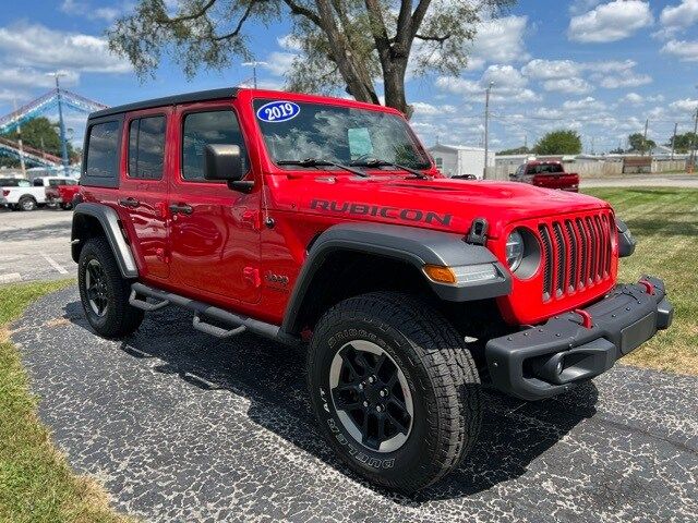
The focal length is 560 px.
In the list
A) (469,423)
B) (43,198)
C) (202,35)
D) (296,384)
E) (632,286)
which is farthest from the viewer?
(43,198)

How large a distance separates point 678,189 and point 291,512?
28193 mm

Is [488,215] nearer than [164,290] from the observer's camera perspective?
Yes

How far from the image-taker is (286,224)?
309 centimetres

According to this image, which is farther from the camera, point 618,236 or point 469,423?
point 618,236

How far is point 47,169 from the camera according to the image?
48719 mm

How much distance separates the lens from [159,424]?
131 inches

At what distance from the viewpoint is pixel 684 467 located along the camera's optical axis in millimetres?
2791

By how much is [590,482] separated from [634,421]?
80 cm

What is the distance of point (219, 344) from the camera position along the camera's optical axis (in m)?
4.73

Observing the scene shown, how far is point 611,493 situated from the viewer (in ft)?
8.54

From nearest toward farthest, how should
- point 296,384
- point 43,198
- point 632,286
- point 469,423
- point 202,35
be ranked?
point 469,423 < point 632,286 < point 296,384 < point 202,35 < point 43,198

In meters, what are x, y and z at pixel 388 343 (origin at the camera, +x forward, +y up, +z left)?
(2.47, -0.36, -0.17)

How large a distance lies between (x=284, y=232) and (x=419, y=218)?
88 cm

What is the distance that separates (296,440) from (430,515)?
93cm

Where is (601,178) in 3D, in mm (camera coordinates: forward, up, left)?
(54750, 8119, -24569)

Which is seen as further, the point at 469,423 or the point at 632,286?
the point at 632,286

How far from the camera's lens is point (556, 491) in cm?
262

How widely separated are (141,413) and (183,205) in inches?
53.4

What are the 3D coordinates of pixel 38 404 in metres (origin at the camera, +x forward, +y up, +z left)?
(3.61, -0.92, 1.99)

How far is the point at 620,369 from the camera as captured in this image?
4.07 metres

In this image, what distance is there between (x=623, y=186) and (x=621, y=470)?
3183cm

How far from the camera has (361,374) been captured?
2736 millimetres
